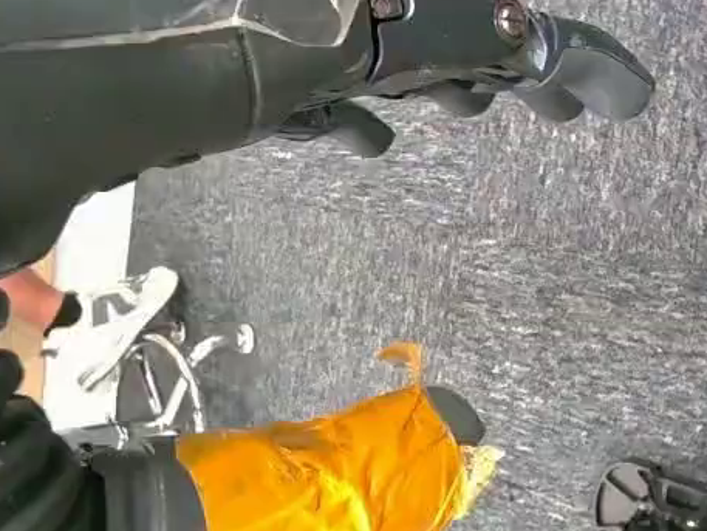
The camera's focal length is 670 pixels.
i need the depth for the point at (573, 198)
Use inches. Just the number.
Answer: 23
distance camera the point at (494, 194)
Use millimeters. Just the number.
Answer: 649
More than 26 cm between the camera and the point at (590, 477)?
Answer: Yes.
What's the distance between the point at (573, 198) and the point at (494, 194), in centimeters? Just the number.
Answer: 9
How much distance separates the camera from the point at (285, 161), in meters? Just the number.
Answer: 0.89
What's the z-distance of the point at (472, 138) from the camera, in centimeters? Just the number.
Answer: 67
